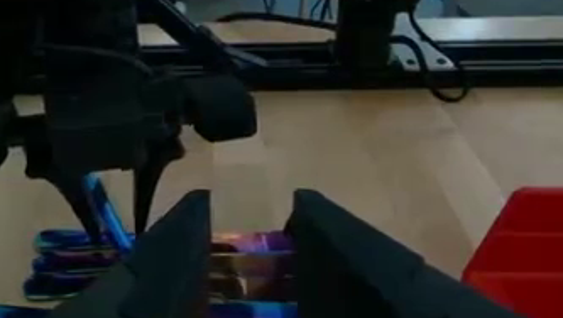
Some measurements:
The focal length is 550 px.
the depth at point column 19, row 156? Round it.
43 cm
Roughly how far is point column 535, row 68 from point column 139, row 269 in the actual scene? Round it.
57 cm
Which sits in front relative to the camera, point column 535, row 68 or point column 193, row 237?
point column 193, row 237
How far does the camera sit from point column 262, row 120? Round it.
49 cm
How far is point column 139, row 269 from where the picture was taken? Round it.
7 cm
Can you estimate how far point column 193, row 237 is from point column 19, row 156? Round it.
40 cm
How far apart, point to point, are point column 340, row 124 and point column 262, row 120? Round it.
7 cm
